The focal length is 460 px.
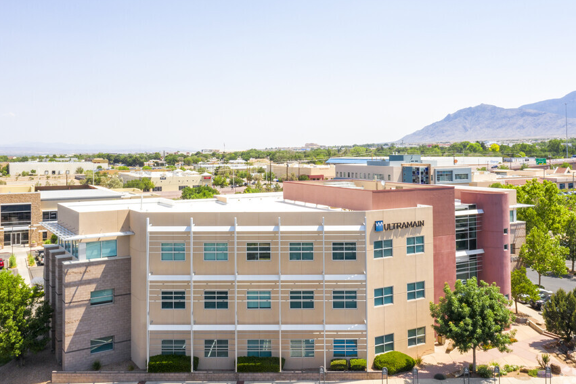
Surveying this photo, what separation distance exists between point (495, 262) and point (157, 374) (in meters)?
27.9

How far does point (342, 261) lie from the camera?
29.9 metres

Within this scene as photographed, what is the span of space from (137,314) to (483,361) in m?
24.0

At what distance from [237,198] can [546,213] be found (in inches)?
1499

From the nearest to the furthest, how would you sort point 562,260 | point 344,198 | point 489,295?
point 489,295 → point 344,198 → point 562,260

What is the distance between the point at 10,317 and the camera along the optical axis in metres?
30.7

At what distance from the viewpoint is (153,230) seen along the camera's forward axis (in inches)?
1164

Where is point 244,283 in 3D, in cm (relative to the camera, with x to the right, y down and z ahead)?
(-288, 597, 2975)

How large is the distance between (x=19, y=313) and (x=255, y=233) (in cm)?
1740

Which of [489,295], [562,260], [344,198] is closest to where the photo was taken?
[489,295]

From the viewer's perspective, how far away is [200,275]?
2958 cm

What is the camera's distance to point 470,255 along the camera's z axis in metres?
38.3

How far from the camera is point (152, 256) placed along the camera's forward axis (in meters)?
30.0

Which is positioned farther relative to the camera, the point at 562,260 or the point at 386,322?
the point at 562,260

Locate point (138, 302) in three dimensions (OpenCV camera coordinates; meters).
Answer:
(-10.15, 7.49, 30.87)

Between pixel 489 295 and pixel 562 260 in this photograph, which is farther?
pixel 562 260

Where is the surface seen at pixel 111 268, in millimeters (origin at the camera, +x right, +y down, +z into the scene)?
(-12212, 5291, 31439)

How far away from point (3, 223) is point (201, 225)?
59.0 m

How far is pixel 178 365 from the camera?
28.8 metres

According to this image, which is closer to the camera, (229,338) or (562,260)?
(229,338)

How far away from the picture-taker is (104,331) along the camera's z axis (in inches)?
1228

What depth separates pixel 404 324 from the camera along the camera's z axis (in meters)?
31.3

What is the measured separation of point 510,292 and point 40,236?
70420 mm
